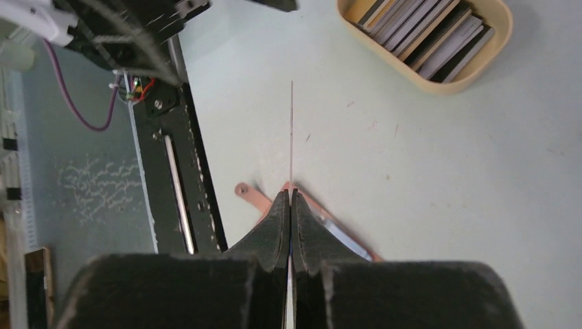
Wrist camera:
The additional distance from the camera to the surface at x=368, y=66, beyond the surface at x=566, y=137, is 88 millimeters.
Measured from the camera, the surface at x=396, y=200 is 348 millimeters away.
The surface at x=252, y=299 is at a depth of 36 millimeters.
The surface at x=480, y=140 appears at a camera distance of 320 millimeters.
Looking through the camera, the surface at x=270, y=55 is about 440 millimeters away.
